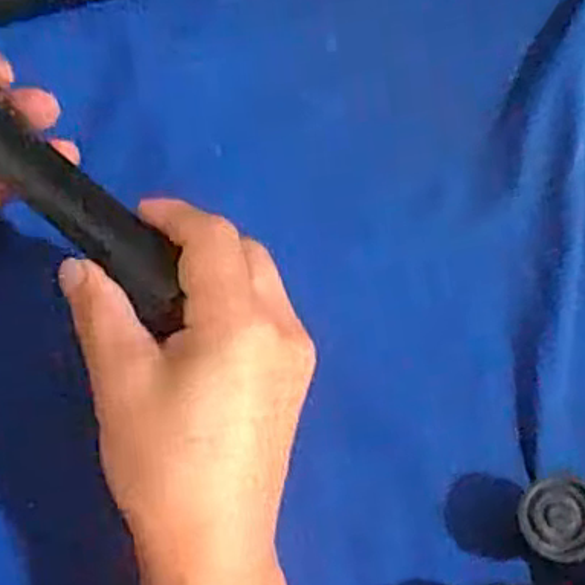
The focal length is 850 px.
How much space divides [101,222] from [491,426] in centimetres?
19.2

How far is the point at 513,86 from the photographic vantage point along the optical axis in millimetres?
456

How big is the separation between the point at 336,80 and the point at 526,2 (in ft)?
0.401

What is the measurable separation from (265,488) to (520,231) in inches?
7.74

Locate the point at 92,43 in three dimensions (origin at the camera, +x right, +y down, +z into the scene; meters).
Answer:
(-0.105, -0.134, 0.490)

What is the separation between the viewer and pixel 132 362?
0.309 meters

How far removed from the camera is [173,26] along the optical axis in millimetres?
492

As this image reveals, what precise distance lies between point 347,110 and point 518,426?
0.639 ft

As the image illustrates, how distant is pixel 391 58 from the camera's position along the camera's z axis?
18.73 inches

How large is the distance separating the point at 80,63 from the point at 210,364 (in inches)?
10.05

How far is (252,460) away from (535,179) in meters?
0.221

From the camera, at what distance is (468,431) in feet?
1.269

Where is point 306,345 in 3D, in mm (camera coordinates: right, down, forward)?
(6, 20, 323)

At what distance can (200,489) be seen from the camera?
294 mm

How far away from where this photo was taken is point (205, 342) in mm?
299

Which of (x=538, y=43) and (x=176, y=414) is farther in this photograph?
(x=538, y=43)

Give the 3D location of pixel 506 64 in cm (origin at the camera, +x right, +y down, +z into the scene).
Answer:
(12.0, -12.6, 46.8)

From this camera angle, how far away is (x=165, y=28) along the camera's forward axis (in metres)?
0.492

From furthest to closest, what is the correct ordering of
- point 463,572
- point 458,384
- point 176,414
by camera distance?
point 458,384
point 463,572
point 176,414

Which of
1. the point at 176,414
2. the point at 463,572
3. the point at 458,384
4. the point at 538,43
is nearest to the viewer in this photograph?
the point at 176,414

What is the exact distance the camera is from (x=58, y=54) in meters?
0.487

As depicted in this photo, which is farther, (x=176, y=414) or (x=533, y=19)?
(x=533, y=19)
